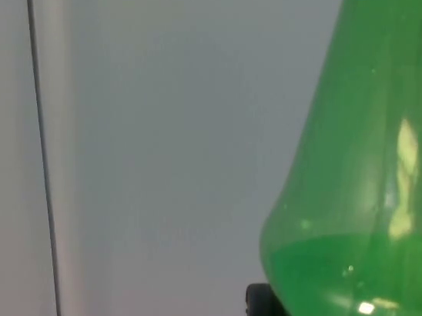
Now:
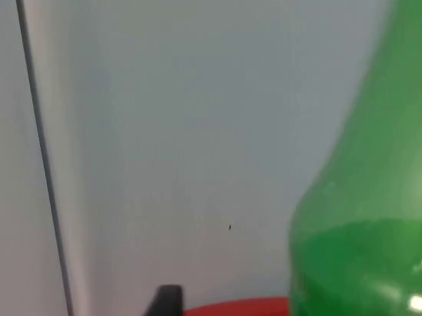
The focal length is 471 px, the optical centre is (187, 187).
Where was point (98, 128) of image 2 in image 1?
[99, 310]
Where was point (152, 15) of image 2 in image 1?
[140, 231]
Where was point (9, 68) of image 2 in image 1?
[40, 281]
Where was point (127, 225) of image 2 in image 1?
out of view
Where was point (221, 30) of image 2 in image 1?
[189, 233]
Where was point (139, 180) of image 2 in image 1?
out of view
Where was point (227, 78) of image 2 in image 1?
[194, 263]
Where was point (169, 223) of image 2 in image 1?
out of view
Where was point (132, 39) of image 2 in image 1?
[126, 248]
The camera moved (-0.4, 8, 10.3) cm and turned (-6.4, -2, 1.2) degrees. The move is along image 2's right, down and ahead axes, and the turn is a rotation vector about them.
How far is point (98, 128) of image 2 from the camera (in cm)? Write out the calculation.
Same point in image 1: (99, 310)
Lens distortion: small
Corrected for the turn = (99, 310) rotated by (6.4, 2, -1.2) degrees = (120, 256)
Parallax in y = 256 - 128 = 128 px
Pixels from centre = 256 - 187 = 69 px
Depth = (focal length * move down - pixels from centre * move ahead) / parallax = (471 * 8 - 69 * 10.3) / 128 = (3768 - 710.7) / 128 = 3057.3 / 128 = 23.9 cm
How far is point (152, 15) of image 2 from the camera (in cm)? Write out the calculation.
Same point in image 1: (140, 231)
Lens distortion: small
Corrected for the turn = (140, 231) rotated by (6.4, 2, -1.2) degrees = (157, 179)
Parallax in y = 179 - 15 = 164 px
Pixels from centre = 179 - 187 = -8 px
Depth = (focal length * move down - pixels from centre * move ahead) / parallax = (471 * 8 - (-8) * 10.3) / 164 = (3768 - (-82.4)) / 164 = 3850.4 / 164 = 23.5 cm
